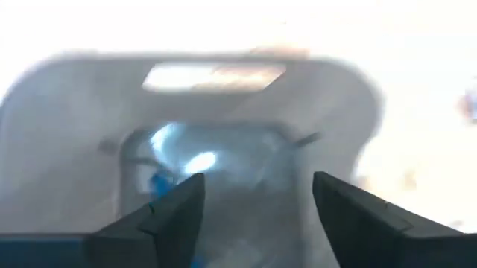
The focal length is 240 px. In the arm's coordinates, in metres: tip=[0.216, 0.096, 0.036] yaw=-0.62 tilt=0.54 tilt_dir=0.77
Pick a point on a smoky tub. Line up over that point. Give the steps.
Smoky tub: at (246, 164)
Where the gripper would land: (246, 179)
Offset right in the image ≈ 0.000 m
Offset up in the image ≈ 0.011 m
Image right, in the arm's axes = (cos(yaw), sin(yaw)) = (cos(-0.62), sin(-0.62)) = (0.814, -0.581)
Image up, in the arm's axes = (-sin(yaw), cos(yaw)) = (0.581, 0.814)
Move = offset right × image right + offset up × image up = 0.000 × (0.814, -0.581) + 0.011 × (0.581, 0.814) = (0.006, 0.009) m
Goal = tip + move = (0.216, 0.096) + (0.006, 0.009) = (0.222, 0.105) m
Distance to move = √(0.006² + 0.009²) = 0.011 m
Lined up before the move (within 0.02 m)? 0.011 < 0.02, so yes
